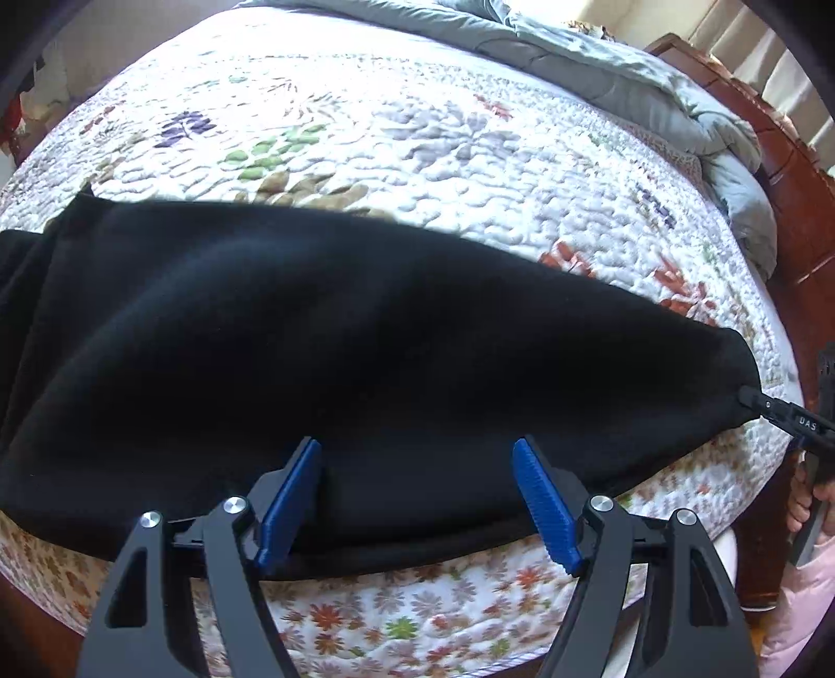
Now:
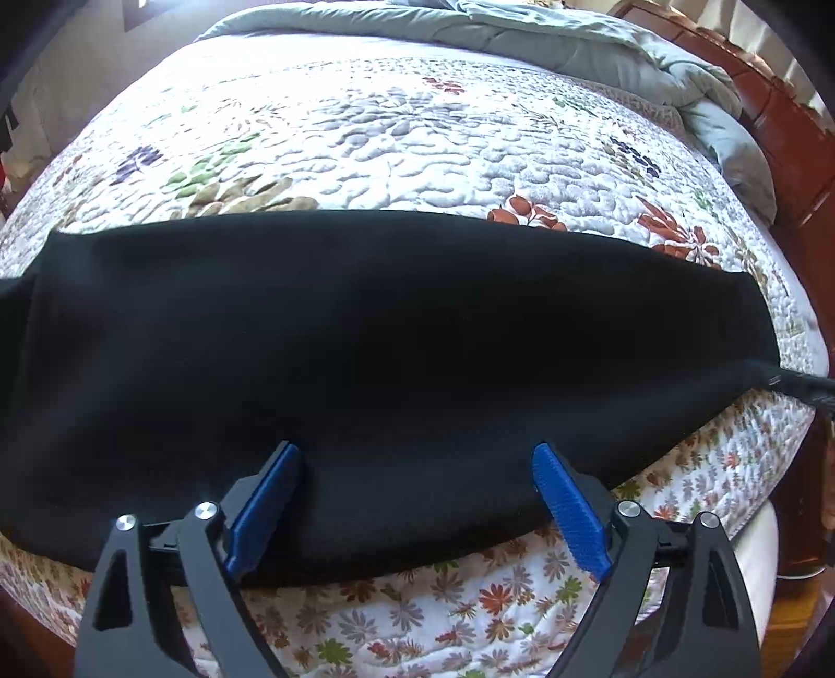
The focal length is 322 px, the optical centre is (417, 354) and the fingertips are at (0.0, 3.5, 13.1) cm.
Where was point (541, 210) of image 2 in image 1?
[581, 258]
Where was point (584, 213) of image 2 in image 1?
[613, 263]
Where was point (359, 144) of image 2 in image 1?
[427, 162]
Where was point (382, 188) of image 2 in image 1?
[453, 215]
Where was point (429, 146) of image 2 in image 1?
[490, 177]
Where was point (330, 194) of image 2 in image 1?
[407, 212]
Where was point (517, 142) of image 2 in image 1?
[562, 184]
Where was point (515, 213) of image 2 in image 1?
[560, 258]
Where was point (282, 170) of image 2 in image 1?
[356, 175]
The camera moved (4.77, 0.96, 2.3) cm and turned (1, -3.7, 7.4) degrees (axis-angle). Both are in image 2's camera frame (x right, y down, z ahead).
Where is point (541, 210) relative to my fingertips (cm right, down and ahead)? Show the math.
In image 1: (581, 258)
Lens distortion: too large to triangulate
Depth by eye ≈ 19.3 cm
Right of the camera ≈ 8.6 cm
Down from the camera ≈ -9.9 cm
Offset = (right, down, depth) - fingertips = (8.6, -9.9, 19.3) - (0.0, 3.5, 13.1) = (8.6, -13.4, 6.2) cm
Between the fingers? no
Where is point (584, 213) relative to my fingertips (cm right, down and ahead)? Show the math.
In image 1: (613, 263)
Lens distortion: too large to triangulate
Depth by eye ≈ 20.1 cm
Right of the camera ≈ 12.6 cm
Down from the camera ≈ -10.7 cm
Offset = (right, down, depth) - fingertips = (12.6, -10.7, 20.1) - (0.0, 3.5, 13.1) = (12.6, -14.2, 7.0) cm
Between the fingers? no
